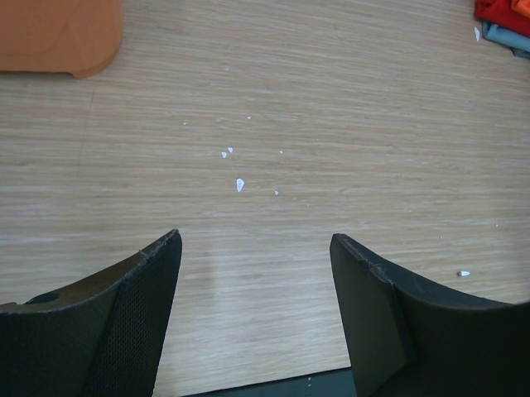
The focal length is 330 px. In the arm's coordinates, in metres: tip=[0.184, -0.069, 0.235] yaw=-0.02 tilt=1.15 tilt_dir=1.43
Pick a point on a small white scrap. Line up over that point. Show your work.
Small white scrap: at (240, 182)
Where the gripper would land: (205, 265)
Offset right in the picture ≈ 0.038 m
Offset up in the picture ≈ 0.100 m
Picture right, in the arm's axes = (cos(yaw), sin(yaw)) = (cos(-0.02), sin(-0.02)) = (1.000, -0.020)
Picture up, in the arm's axes = (-sin(yaw), cos(yaw)) = (0.020, 1.000)
Move = offset right × picture right + offset up × picture up = 0.038 × (1.000, -0.020) + 0.100 × (0.020, 1.000) = (0.040, 0.099) m
Target = tip + move = (0.184, -0.069) + (0.040, 0.099) = (0.224, 0.030) m
Length of the move = √(0.040² + 0.099²) = 0.107 m
Lined up to begin with (within 0.02 m)? 0.107 ≥ 0.02, so no
